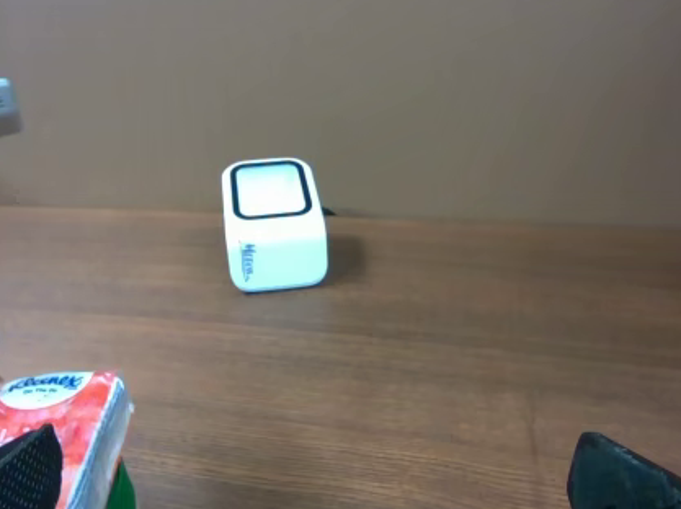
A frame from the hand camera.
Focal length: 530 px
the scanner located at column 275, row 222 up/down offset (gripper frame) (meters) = down: 0.091
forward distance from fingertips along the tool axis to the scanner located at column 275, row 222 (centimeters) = 37.4
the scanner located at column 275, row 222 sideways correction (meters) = left: 0.038
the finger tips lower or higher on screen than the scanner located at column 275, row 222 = lower
